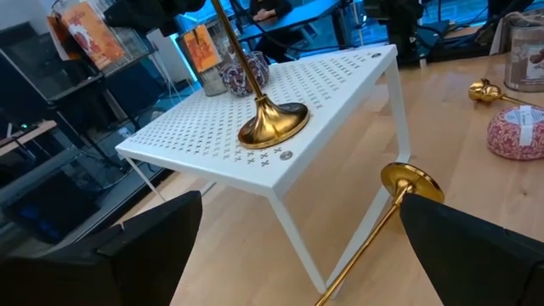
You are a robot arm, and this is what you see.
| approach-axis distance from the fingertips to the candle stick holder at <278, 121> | 12.8 centimeters |
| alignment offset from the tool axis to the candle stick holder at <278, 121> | left 0.7 centimeters and up 0.3 centimeters |
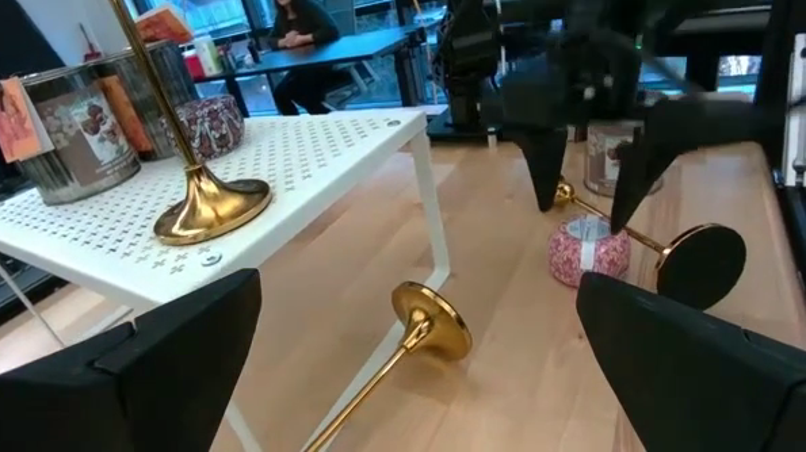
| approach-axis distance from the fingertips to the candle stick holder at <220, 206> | 12.7 centimeters |
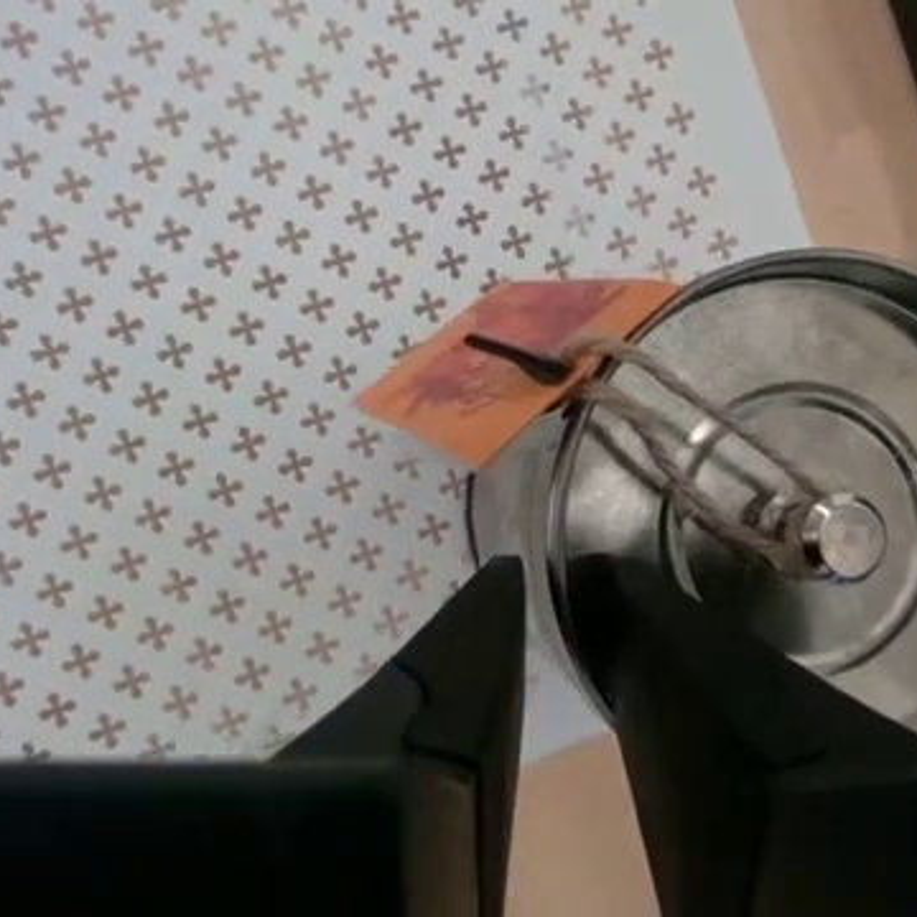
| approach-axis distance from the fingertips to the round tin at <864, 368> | 1.9 centimeters |
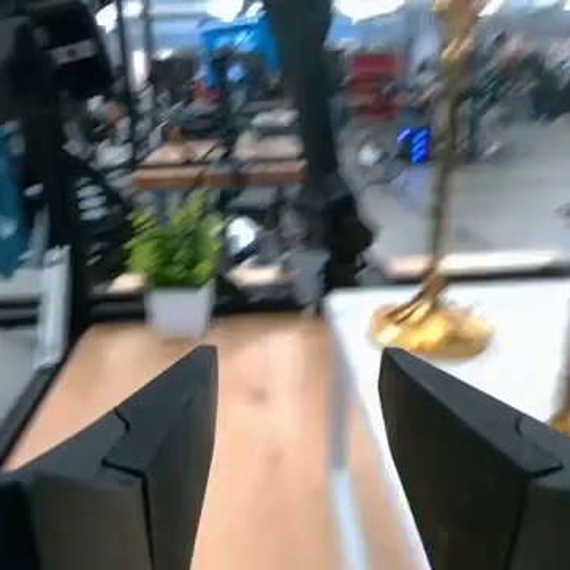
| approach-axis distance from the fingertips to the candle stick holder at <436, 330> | 15.6 centimeters |
